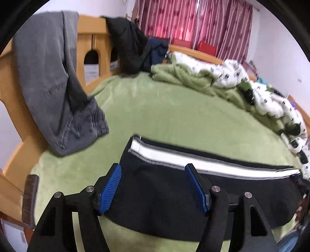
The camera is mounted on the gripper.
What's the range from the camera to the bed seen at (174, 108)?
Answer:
487 mm or so.
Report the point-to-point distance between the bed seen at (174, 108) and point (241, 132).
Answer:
Around 340 mm, point to point.
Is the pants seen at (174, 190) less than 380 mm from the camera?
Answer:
Yes
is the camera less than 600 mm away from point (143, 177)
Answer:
Yes
